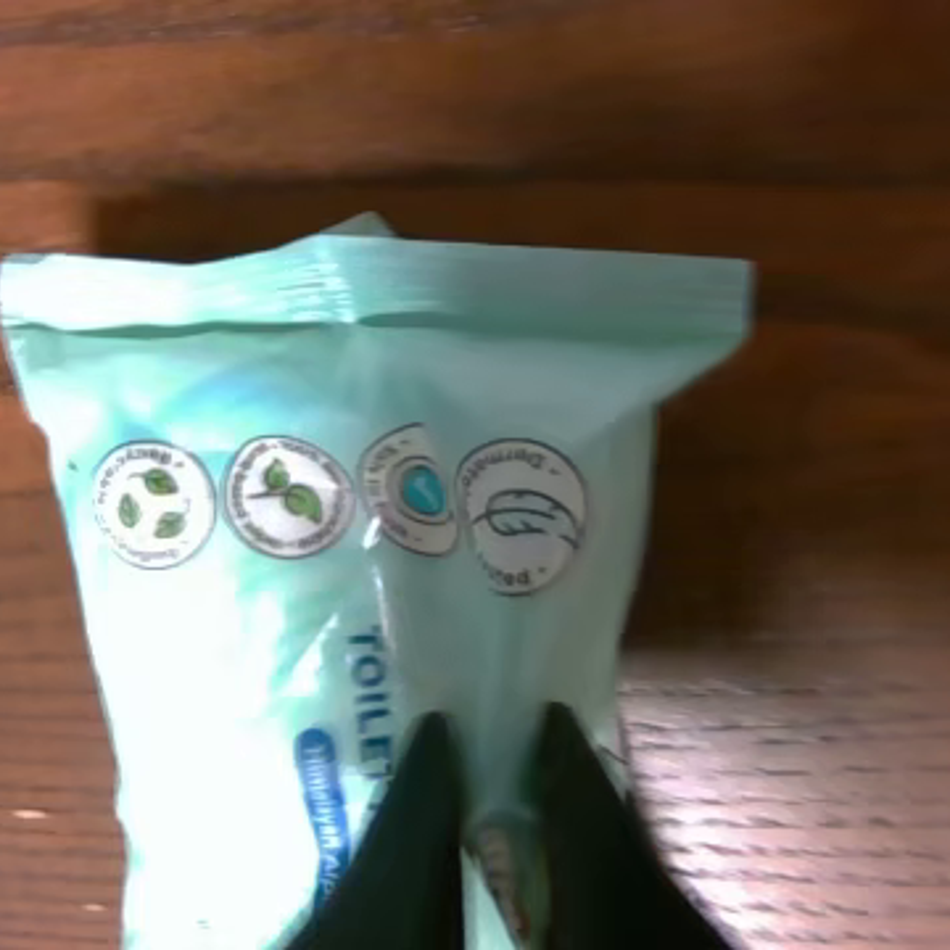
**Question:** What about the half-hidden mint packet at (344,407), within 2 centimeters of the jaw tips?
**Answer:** no

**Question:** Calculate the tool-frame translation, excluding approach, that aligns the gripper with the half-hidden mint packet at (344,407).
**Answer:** 1.5 centimeters to the left; 3.8 centimeters up

